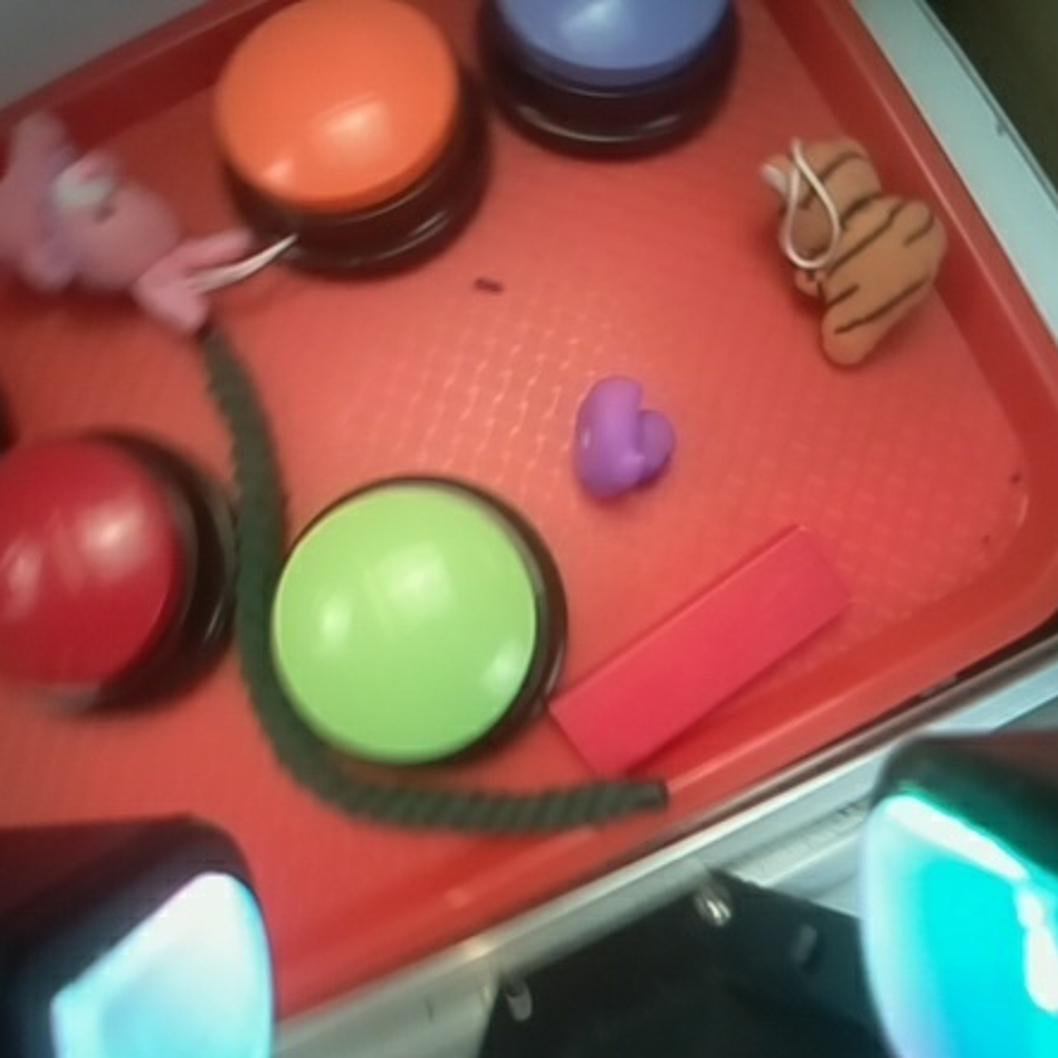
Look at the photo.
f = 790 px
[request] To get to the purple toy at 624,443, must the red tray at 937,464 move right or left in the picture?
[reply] left
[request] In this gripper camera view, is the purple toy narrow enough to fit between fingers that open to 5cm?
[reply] yes
